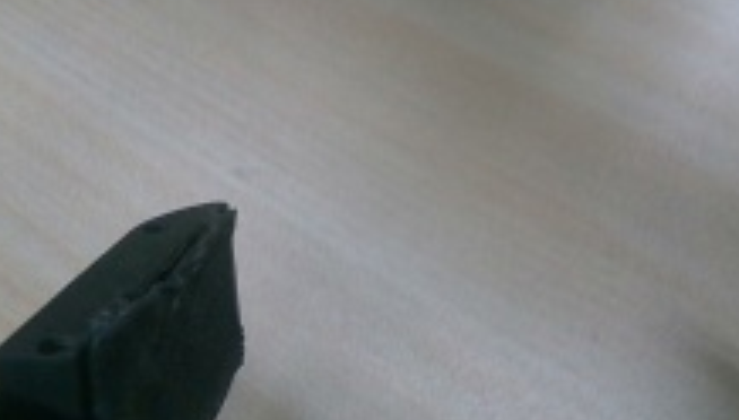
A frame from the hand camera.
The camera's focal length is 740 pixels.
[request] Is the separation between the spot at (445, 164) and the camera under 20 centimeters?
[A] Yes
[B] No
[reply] [A] Yes
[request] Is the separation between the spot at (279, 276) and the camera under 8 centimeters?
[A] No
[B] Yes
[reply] [A] No
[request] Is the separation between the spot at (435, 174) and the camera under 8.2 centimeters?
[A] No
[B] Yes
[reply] [A] No
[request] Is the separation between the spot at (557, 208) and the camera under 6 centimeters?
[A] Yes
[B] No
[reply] [B] No
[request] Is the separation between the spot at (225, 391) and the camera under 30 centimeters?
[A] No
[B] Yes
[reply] [B] Yes
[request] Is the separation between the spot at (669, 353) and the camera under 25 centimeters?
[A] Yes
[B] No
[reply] [A] Yes
